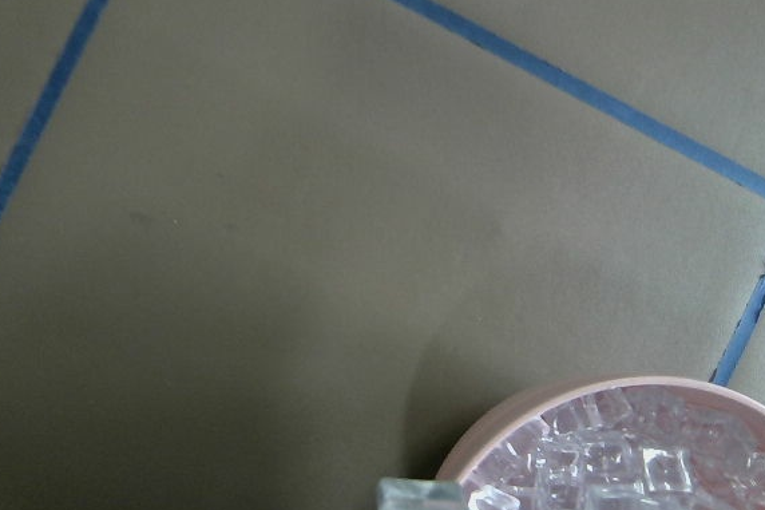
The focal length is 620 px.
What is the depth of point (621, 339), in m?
0.358
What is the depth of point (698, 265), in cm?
36.0
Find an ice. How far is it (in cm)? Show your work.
Pixel: (666, 466)
Edge pixels: (643, 469), (689, 469)
Span in the image = 689 - 643 = 46 px
Actual span ~ 2.2 cm
Depth = focal length * actual span / span in the image = 620 * 2.2 / 46 = 29.7 cm
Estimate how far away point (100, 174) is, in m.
0.336
